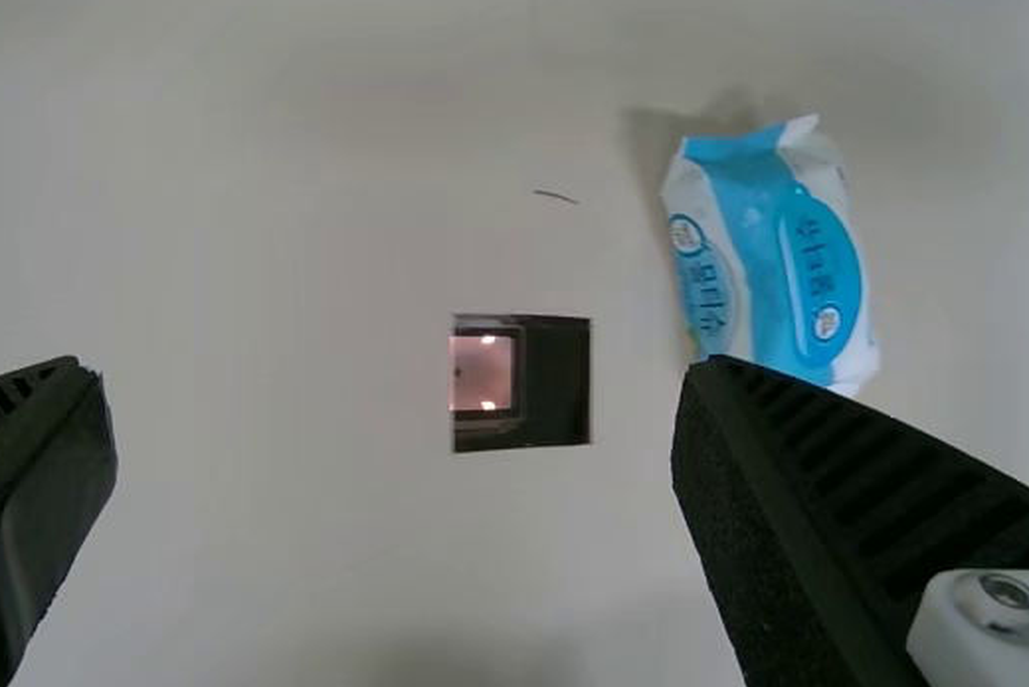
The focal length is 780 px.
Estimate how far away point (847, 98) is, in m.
0.435
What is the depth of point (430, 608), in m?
0.332
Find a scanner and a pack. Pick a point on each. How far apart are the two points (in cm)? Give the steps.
Scanner: pixel (505, 383), depth ≈ 35.0 cm
Pack: pixel (784, 264), depth ≈ 33.9 cm
Gap across the image ≈ 13.3 cm
Depth gap = 35.0 − 33.9 = 1.1 cm
Straight-line distance = √(gap across the image² + depth gap²) = √(13.3² + 1.1²) = 13.3 cm
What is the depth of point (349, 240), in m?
0.325
